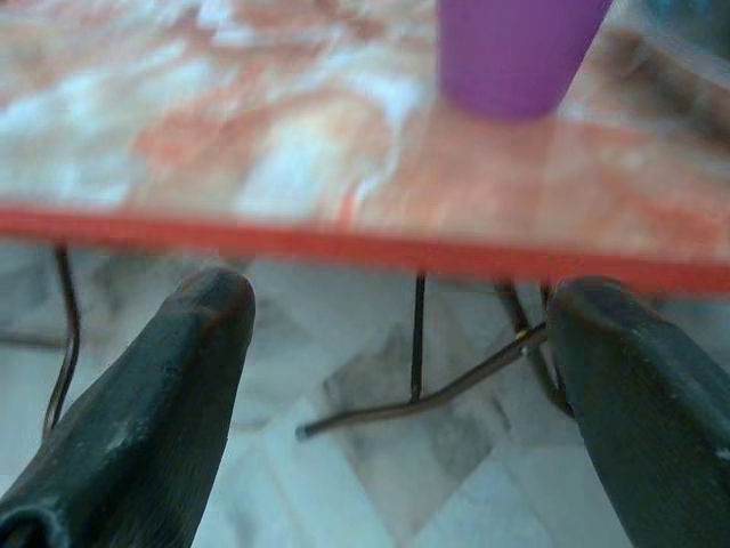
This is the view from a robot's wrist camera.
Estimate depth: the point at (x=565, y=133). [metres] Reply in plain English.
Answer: I'd say 0.196 m.
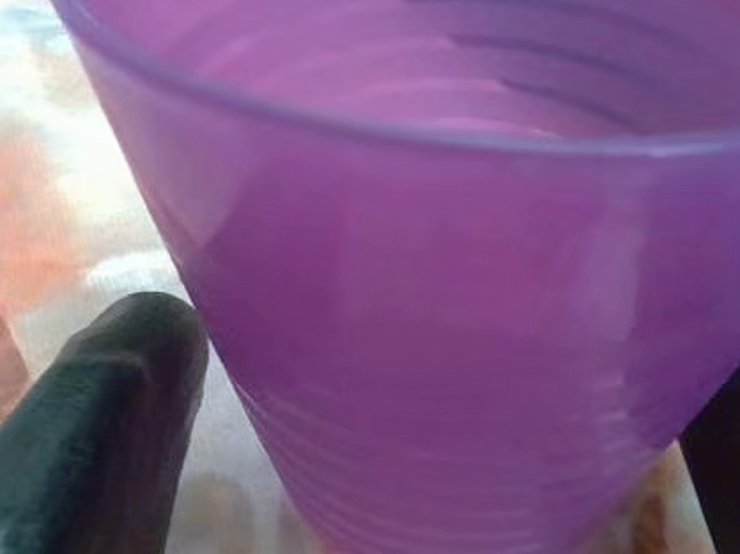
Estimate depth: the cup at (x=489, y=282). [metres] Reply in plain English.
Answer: I'd say 0.052 m.
